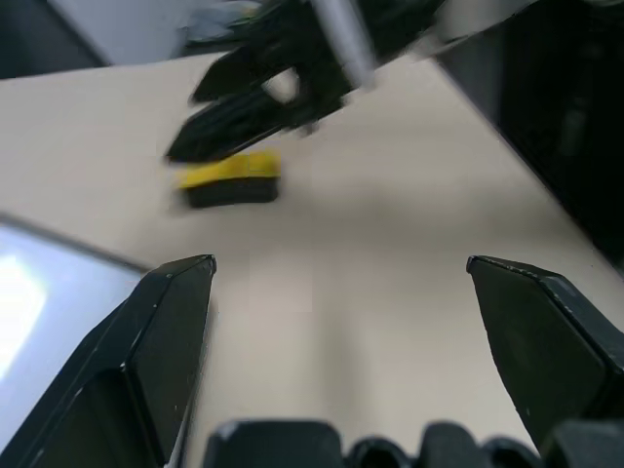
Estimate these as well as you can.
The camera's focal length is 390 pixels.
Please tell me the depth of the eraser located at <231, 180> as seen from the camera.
Approximately 0.271m.
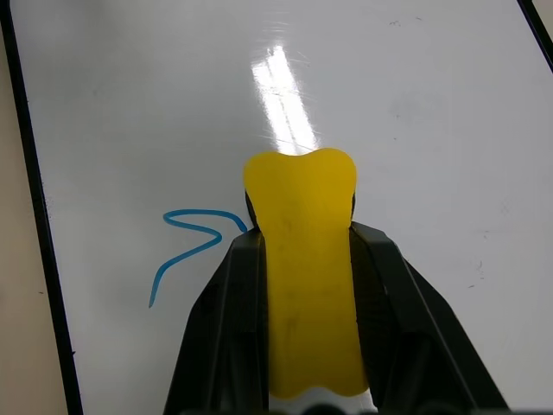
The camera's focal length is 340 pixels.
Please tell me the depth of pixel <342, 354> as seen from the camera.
Approximately 0.076m.
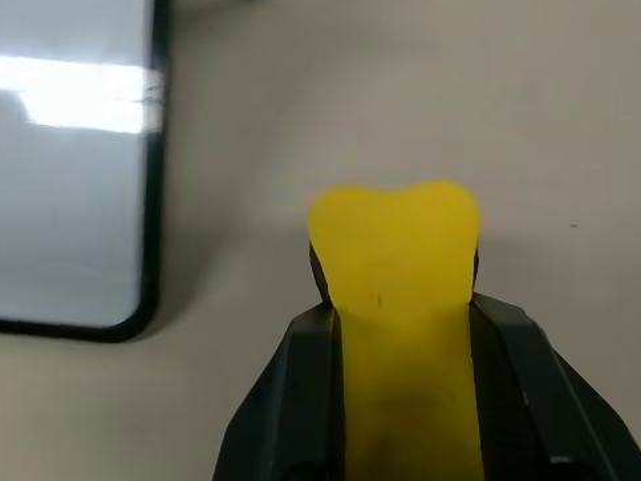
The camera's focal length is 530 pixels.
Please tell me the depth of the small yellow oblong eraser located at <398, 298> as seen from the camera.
Approximately 0.092m.
